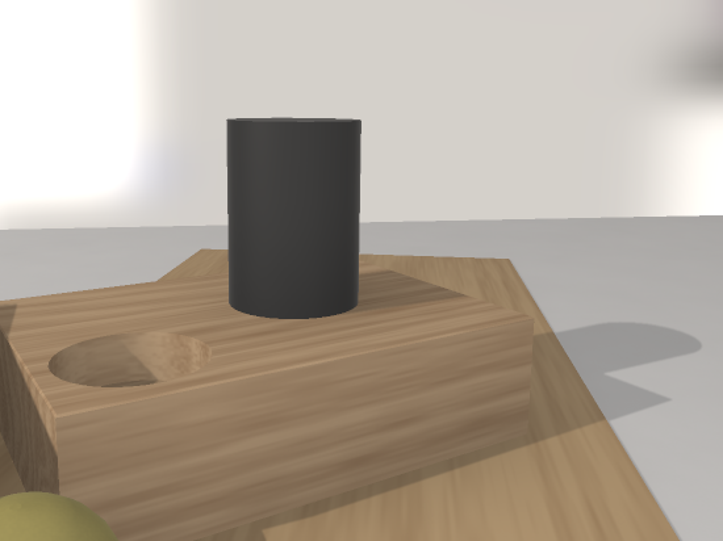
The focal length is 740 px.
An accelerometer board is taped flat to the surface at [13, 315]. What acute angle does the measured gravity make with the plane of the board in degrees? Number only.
90
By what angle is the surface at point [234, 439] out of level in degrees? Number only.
90
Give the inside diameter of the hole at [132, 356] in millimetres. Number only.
45
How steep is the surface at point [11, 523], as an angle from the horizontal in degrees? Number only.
11
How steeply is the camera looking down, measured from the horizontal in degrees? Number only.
13
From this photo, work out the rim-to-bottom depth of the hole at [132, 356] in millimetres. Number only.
16
